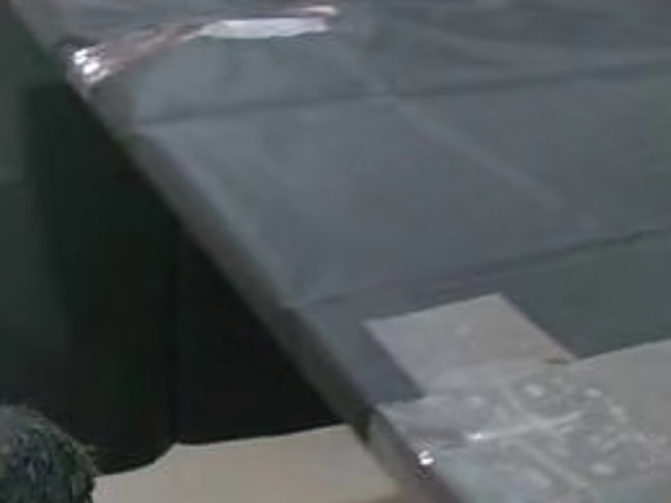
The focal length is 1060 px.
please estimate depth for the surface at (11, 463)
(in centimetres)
8.5 cm.
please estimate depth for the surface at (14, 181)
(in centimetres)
86.3 cm.
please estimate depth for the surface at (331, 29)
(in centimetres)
67.2 cm.
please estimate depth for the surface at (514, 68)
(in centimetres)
61.4 cm.
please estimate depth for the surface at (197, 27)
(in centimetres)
66.4 cm.
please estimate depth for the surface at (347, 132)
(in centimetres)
51.4 cm.
